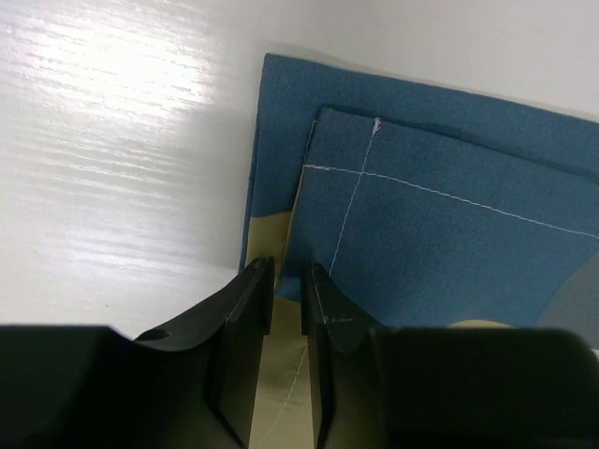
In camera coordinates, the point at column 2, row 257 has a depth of 137 millimetres.
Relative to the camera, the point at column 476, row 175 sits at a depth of 144 millimetres.
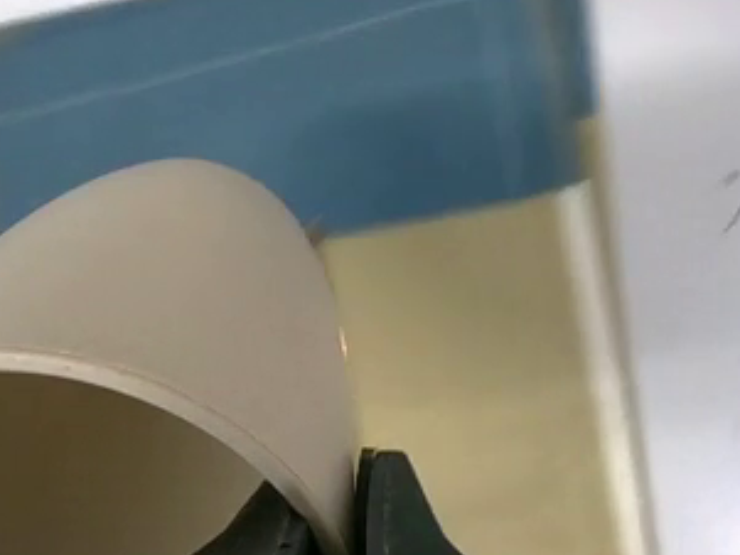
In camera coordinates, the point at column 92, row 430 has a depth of 177 millimetres.
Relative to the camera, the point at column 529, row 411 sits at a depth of 304 millimetres.
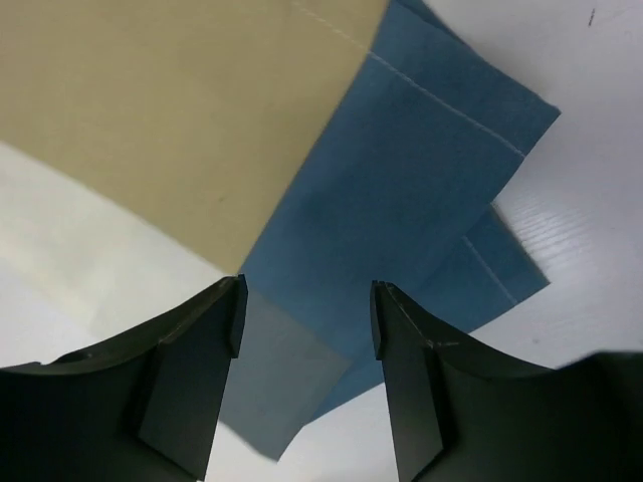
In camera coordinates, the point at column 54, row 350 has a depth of 258 millimetres.
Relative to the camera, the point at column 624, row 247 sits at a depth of 197 millimetres.
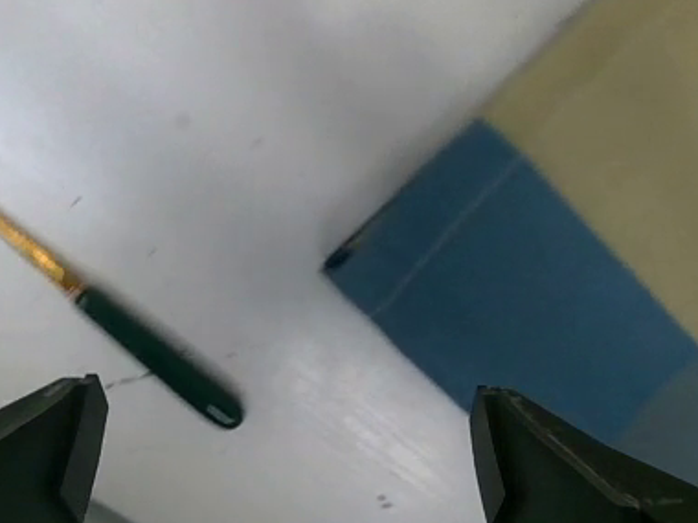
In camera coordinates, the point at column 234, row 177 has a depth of 260 millimetres.
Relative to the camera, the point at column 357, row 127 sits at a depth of 257 millimetres.
